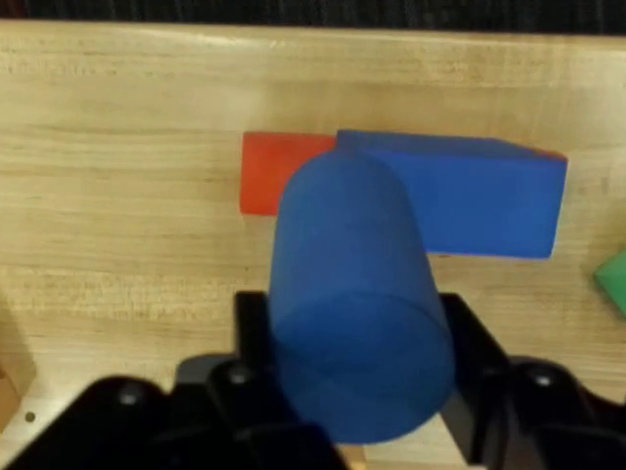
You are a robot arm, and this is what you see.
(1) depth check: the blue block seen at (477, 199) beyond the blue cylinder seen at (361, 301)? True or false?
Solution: True
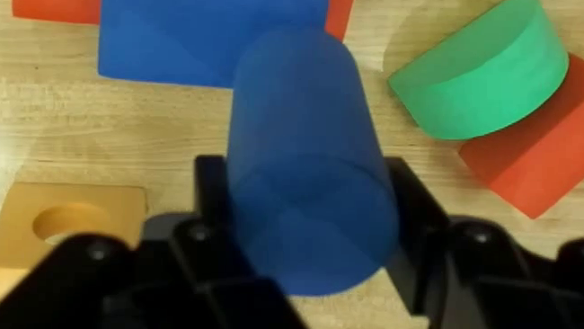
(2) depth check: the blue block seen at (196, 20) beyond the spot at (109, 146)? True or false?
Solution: False
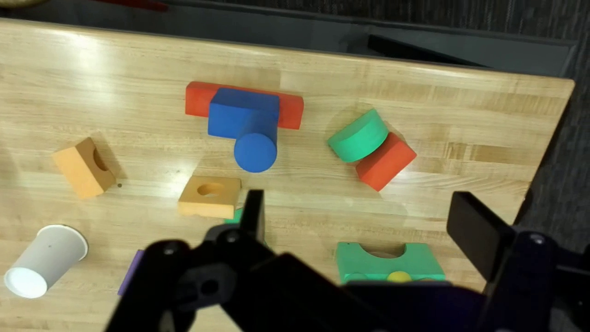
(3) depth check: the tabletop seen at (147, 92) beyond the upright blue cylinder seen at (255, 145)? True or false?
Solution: True
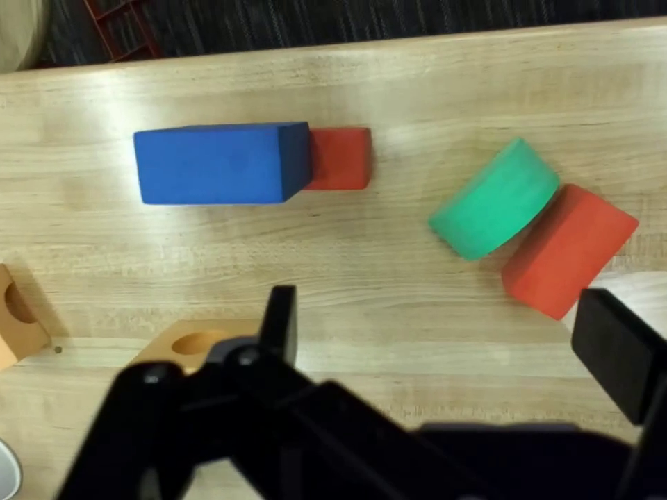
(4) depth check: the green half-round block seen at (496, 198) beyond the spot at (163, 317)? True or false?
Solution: False
